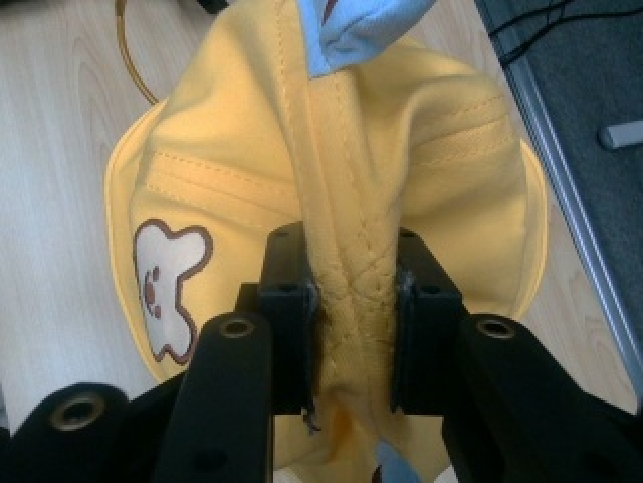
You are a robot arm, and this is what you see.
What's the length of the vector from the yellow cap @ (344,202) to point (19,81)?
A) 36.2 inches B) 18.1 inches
B
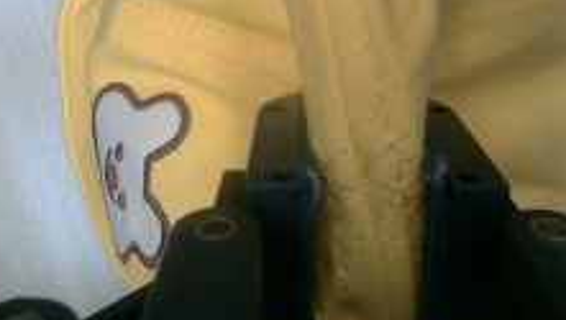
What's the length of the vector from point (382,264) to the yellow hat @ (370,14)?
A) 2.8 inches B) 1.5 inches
B
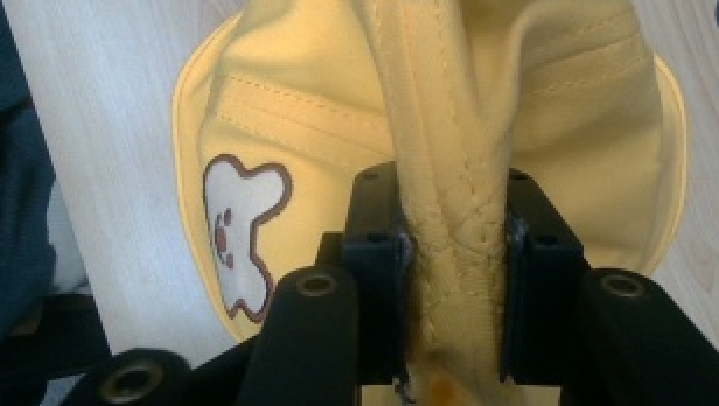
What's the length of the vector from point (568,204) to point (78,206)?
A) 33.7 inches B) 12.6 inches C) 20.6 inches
B
